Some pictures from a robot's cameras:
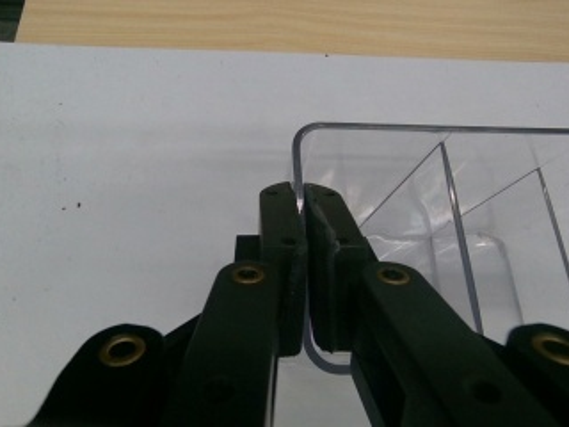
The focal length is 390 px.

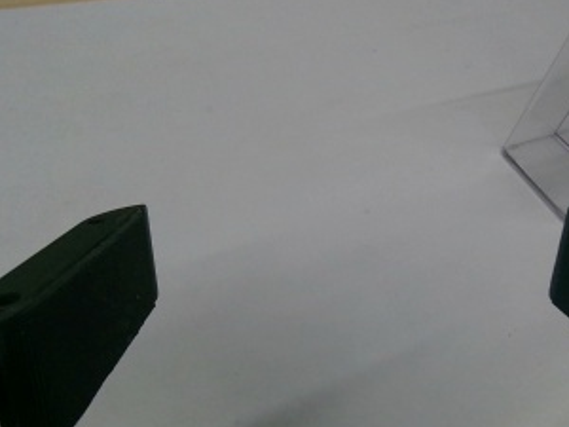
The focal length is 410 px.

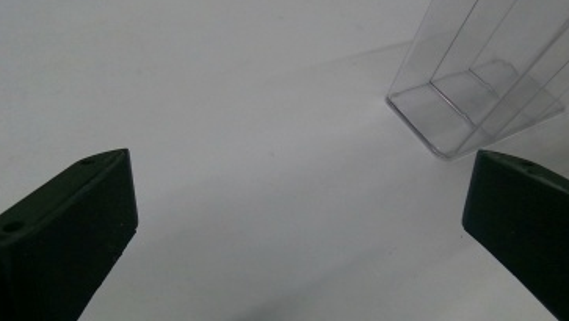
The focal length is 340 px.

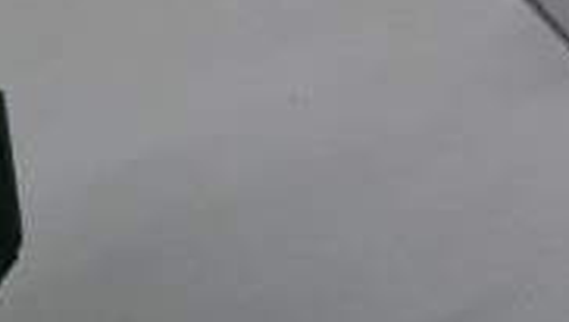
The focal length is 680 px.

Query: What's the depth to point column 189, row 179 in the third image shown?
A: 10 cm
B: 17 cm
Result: B
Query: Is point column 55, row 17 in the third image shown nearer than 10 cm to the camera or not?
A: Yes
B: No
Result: B
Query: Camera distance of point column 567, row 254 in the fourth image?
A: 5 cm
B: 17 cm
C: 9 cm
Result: B
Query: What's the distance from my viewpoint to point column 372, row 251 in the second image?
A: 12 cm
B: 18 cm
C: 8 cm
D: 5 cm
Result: B
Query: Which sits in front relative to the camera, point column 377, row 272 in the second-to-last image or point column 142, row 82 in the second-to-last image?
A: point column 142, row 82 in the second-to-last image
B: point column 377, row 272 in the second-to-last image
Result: B
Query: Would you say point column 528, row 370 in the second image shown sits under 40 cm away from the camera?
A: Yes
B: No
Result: A
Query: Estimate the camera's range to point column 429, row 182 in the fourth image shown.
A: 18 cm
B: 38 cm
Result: A
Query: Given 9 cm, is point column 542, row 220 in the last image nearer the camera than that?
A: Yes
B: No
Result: B
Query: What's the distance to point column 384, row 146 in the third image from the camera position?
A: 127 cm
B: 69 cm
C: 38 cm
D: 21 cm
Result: D
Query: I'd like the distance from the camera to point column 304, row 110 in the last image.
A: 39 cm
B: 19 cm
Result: B
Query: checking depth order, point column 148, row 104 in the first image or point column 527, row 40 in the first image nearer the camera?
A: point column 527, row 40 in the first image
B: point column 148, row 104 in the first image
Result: B
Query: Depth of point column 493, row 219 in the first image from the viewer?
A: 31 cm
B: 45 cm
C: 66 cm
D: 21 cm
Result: D
